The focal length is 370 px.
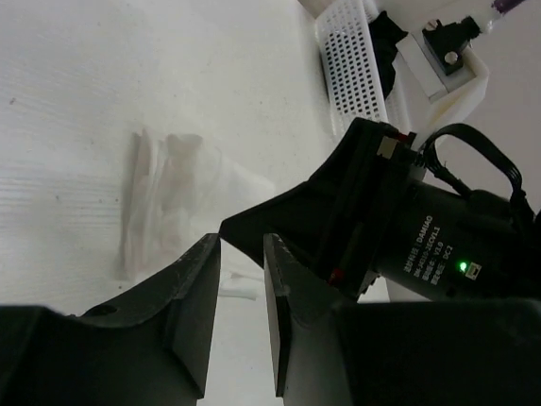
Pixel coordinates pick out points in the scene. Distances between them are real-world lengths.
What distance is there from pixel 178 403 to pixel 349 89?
0.66 m

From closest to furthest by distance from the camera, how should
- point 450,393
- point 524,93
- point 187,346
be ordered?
1. point 450,393
2. point 187,346
3. point 524,93

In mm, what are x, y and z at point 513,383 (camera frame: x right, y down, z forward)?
(19, 14, 30)

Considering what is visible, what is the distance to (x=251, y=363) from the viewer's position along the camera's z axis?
35.7cm

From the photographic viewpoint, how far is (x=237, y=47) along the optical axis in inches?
18.04

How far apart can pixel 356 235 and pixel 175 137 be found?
209mm

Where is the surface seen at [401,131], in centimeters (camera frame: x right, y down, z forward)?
(29.4, -16.0, 83.9)

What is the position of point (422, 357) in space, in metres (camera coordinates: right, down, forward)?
(0.013, 0.013, 0.031)

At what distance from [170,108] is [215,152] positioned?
6.6 cm

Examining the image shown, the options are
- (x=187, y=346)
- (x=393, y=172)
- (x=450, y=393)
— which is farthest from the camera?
(x=393, y=172)

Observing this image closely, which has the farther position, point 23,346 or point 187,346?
point 187,346

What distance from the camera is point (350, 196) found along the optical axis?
18.3 cm

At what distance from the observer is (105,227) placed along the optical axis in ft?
0.83

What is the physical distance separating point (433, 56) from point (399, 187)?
0.07 metres

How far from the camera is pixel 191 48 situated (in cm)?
37.7

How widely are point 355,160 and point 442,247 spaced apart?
0.187ft

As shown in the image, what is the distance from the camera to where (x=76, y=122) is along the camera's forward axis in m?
0.25

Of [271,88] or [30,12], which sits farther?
[271,88]

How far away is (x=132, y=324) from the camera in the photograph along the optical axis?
0.06m

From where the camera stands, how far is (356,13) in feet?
2.18

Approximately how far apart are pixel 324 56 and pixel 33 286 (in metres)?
0.66

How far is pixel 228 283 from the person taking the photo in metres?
0.35

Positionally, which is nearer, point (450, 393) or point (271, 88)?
point (450, 393)
